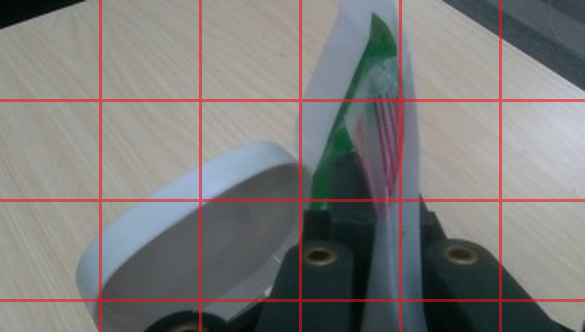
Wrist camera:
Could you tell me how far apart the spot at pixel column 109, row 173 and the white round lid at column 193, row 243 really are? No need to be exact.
approx. 23 cm
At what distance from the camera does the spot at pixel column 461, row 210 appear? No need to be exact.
approx. 31 cm
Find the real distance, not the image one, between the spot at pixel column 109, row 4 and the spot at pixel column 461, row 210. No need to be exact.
approx. 40 cm
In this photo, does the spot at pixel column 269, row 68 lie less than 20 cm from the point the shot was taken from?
no
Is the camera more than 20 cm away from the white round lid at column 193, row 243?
no
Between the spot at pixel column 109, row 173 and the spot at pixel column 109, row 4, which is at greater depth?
the spot at pixel column 109, row 4
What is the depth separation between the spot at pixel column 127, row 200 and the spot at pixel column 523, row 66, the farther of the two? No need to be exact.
approx. 9 cm
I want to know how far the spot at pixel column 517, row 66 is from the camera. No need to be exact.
approx. 41 cm
